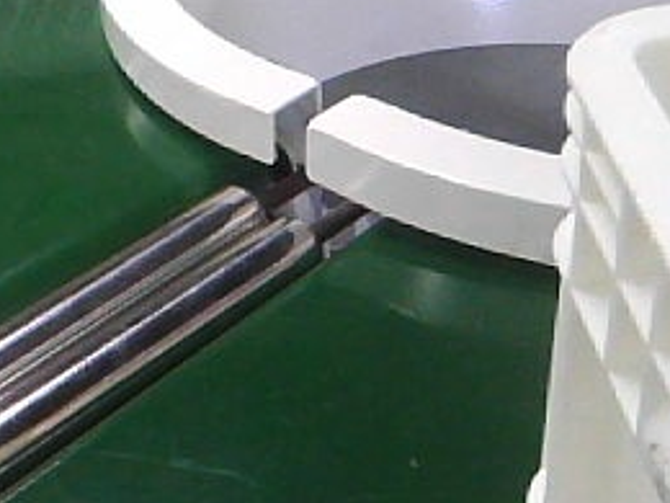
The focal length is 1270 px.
The spot at (233, 161) or the spot at (648, 434): which one is nearer the camera? Reply in plain English.
Answer: The spot at (648, 434) is nearer.
Which is nearer to us in this shot, the spot at (604, 220) or the spot at (516, 34)? Reply in plain English.
Answer: The spot at (604, 220) is nearer the lens.
Taking depth into account, what's the distance between the spot at (480, 112) and the spot at (516, 34)? Reply in plain English.
Answer: roughly 112 mm
Tell me which of the spot at (480, 112) and the spot at (465, 357) is more distant from the lens. Reply in plain English.
Answer: The spot at (480, 112), it's more distant.
How far is the spot at (351, 27) from the spot at (465, 357)? Reply in plain English.
Answer: It comes to 535 mm.
How far from the camera would you say the spot at (351, 27) is? Reply in plain English.
Answer: The spot at (351, 27) sits about 1031 mm away.
